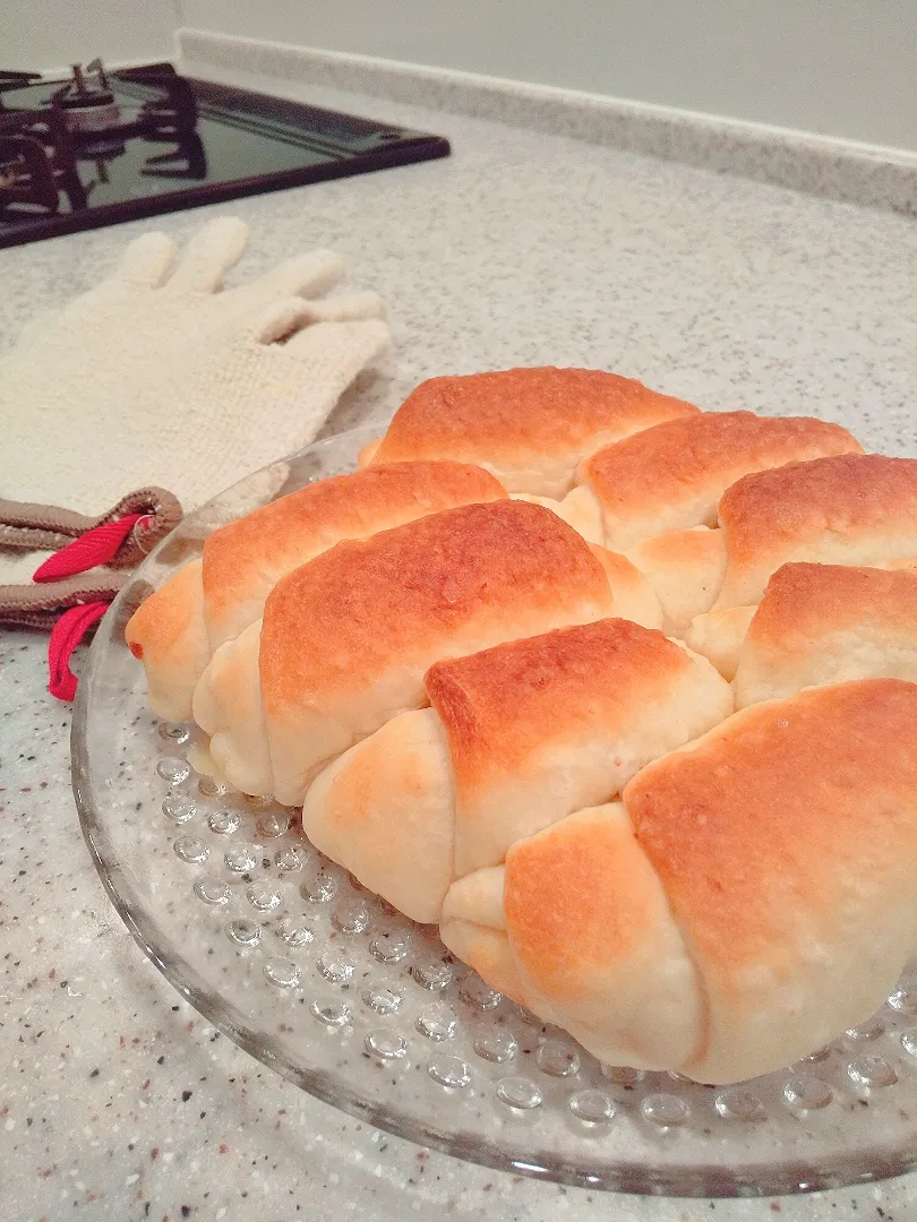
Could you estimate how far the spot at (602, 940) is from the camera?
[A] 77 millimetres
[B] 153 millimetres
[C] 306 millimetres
C
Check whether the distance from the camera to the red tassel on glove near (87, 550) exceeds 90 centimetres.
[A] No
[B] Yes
A
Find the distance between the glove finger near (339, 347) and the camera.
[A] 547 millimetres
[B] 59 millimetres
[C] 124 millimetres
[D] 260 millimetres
A
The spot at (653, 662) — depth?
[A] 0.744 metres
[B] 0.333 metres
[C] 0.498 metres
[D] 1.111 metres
B
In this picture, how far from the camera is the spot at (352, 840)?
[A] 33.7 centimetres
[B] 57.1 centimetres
A
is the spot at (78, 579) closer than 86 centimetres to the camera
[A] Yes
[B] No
A
